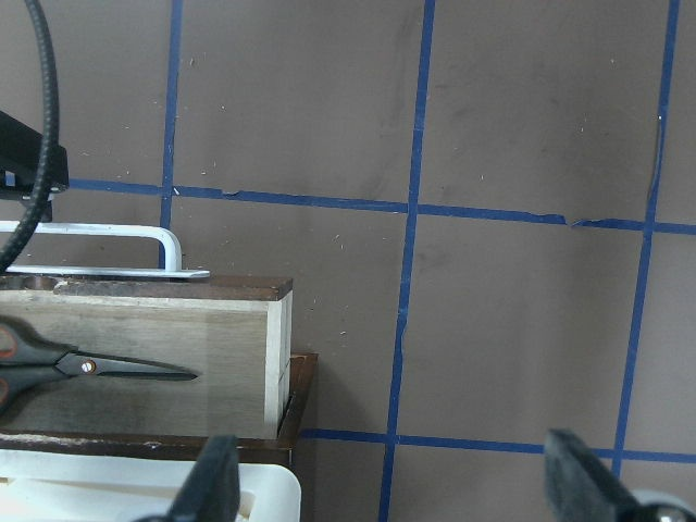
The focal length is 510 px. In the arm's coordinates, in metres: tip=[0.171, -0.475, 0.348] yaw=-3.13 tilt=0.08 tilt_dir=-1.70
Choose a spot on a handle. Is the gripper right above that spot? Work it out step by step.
Handle: pixel (17, 380)
Spot straight below the gripper: (361, 311)
Gap right in the picture ≈ -0.226 m
Gap up in the picture ≈ -0.018 m
Picture right, in the arm's axes = (cos(yaw), sin(yaw)) = (cos(-3.13), sin(-3.13)) = (-1.000, -0.012)
Picture up, in the arm's axes = (-sin(yaw), cos(yaw)) = (0.012, -1.000)
Move = gap right · picture right + gap up · picture up = -0.226 · (-1.000, -0.012) + (-0.018) · (0.012, -1.000) = (0.226, 0.021) m
New position = tip + move = (0.171, -0.475) + (0.226, 0.021) = (0.397, -0.454) m
Length of the move = √(0.226² + 0.021²) = 0.227 m
Lined up (within 0.02 m)? 0.227 ≥ 0.02, so no
